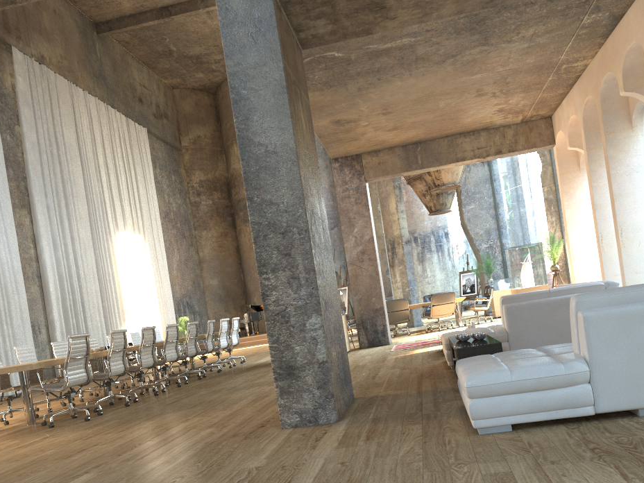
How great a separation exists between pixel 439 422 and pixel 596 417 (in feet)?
3.18

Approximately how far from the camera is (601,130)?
9.13 meters

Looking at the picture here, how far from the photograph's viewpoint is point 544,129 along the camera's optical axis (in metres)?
11.9

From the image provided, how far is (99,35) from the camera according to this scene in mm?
21718

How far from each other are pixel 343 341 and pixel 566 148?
8.25m

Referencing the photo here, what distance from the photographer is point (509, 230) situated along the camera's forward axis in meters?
53.2

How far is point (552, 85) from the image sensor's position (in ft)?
33.1

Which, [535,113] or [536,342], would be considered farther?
[535,113]

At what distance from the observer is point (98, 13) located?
21083mm

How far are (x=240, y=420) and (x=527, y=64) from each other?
6.58 m

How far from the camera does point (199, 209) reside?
27514mm

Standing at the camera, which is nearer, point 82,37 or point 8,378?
point 8,378

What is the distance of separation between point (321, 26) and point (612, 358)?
3685 mm

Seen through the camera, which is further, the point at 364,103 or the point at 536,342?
the point at 364,103

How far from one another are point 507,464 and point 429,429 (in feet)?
3.35

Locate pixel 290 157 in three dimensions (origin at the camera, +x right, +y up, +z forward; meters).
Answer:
(-0.24, 0.62, 4.70)

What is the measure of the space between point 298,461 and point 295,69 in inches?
130

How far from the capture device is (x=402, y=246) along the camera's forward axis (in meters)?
18.2

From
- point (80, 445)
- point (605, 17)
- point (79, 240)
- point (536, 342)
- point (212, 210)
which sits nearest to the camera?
point (80, 445)

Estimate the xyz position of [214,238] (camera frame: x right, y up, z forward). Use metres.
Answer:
(-4.83, 0.11, 27.58)

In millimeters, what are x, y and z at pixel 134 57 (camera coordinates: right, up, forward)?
(-7135, 6892, 24405)

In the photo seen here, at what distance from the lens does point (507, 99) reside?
34.3 ft

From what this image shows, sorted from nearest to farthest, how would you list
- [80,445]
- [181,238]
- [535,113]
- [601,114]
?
[80,445] < [601,114] < [535,113] < [181,238]
